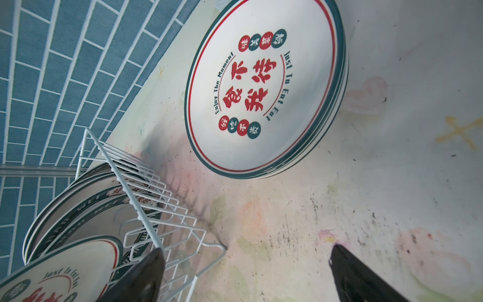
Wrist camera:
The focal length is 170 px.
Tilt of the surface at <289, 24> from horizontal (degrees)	20
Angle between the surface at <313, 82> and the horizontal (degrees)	23
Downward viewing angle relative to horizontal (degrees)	51
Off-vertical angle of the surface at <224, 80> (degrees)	86
